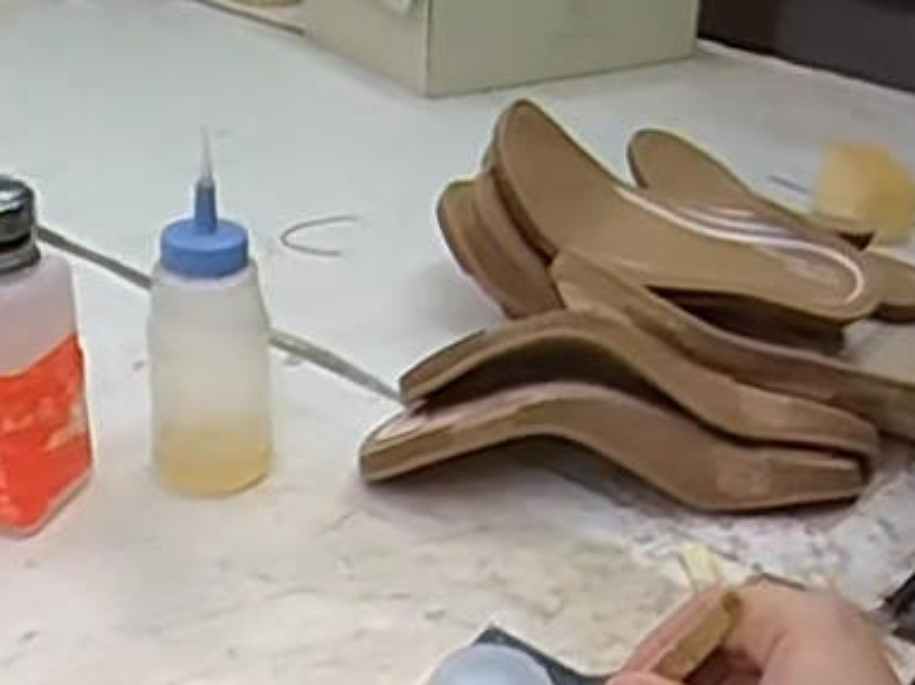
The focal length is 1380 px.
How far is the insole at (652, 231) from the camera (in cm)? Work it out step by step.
Edges: (494, 134), (868, 316)
Real span: about 22.3 cm
Apparent span = sqrt((868 - 494)^2 + (316 - 134)^2) = 416 px
Depth = focal length * real span / apparent span = 1380 * 22.3 / 416 = 74.0 cm
